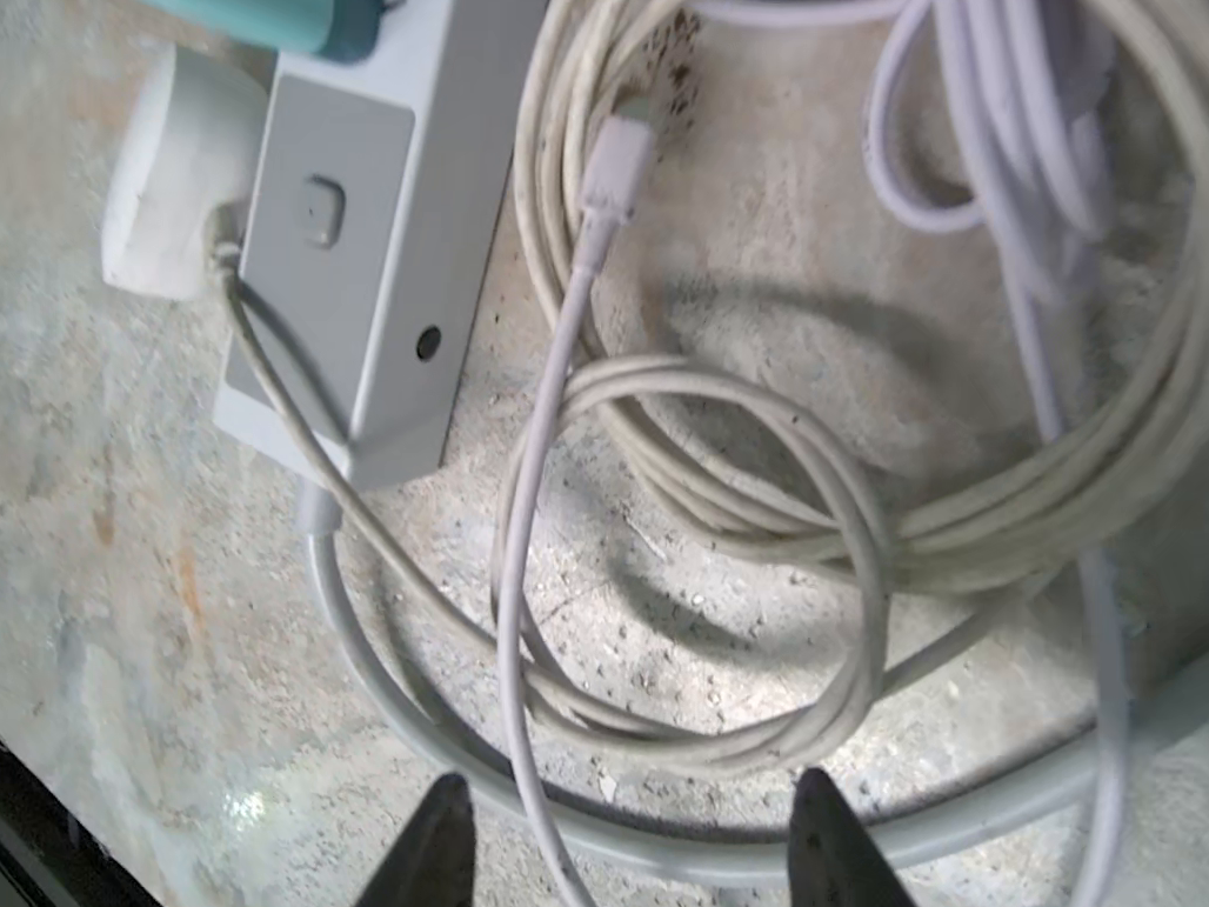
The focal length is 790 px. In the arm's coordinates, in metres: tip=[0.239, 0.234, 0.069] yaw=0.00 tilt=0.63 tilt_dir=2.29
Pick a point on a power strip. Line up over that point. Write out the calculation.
Power strip: pixel (383, 137)
Where the gripper would land: (765, 635)
Gap right in the image ~ -0.067 m
Gap up in the image ~ 0.091 m
Image right, in the arm's axes = (cos(yaw), sin(yaw)) = (cos(0.00), sin(0.00)) = (1.000, 0.000)
Image up, in the arm's axes = (-sin(yaw), cos(yaw)) = (0.000, 1.000)
Move = gap right * image right + gap up * image up = -0.067 * (1.000, 0.000) + 0.091 * (0.000, 1.000) = (-0.067, 0.091) m
New position = tip + move = (0.239, 0.234) + (-0.067, 0.091) = (0.172, 0.325) m
Distance to move = sqrt((-0.067)**2 + 0.091**2) = 0.113 m
Lined up to begin with (within 0.02 m)? 0.113 >= 0.02, so no
